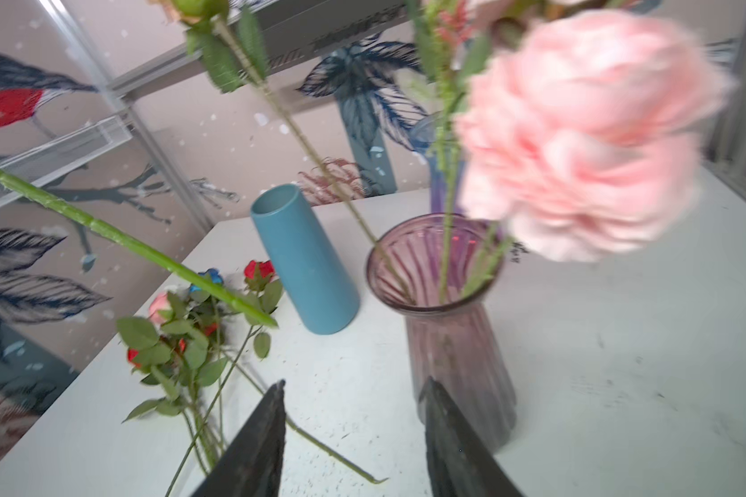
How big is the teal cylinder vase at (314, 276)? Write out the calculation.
Physical span: about 22.1 cm
Edge pixels: (268, 190), (342, 328)
Span in the image = sqrt((342 - 268)^2 + (328 - 190)^2) = 157 px
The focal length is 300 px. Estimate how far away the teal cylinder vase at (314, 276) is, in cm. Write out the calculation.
Depth = focal length * physical span / span in the image = 300 * 22.1 / 157 = 42.2 cm
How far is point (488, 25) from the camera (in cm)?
15.8
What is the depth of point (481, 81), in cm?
10.2
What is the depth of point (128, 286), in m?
0.770
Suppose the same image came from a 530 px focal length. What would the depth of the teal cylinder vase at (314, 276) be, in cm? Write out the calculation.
Depth = focal length * physical span / span in the image = 530 * 22.1 / 157 = 74.6 cm
